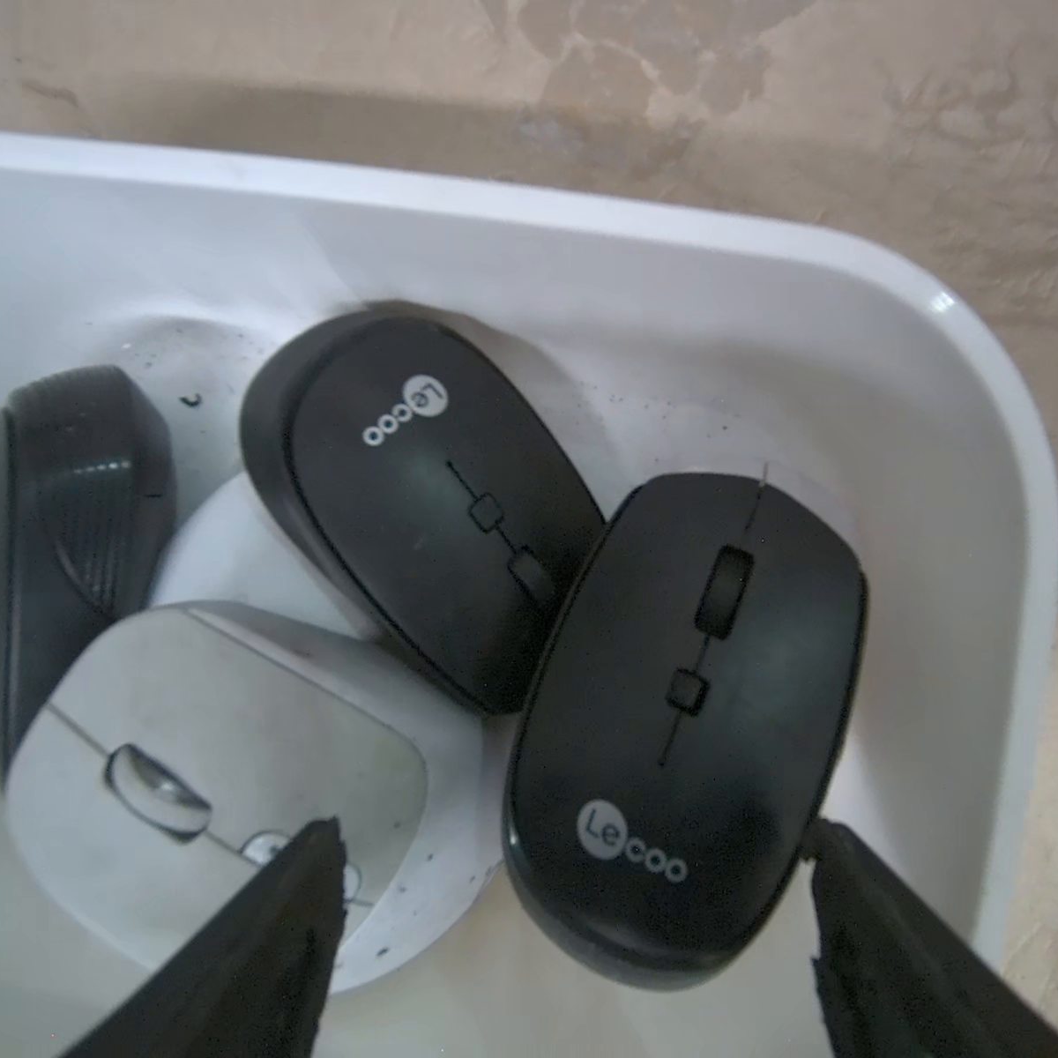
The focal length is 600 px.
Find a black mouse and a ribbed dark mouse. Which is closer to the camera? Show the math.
Black mouse: pixel (691, 725), depth ≈ 10.9 cm
Ribbed dark mouse: pixel (62, 513), depth ≈ 13.0 cm
Comparison: 10.9 < 13.0
Closer: black mouse
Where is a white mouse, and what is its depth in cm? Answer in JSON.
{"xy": [199, 751], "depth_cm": 11.5}
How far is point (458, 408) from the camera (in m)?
0.134
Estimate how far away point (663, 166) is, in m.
0.166
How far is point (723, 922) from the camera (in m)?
0.102
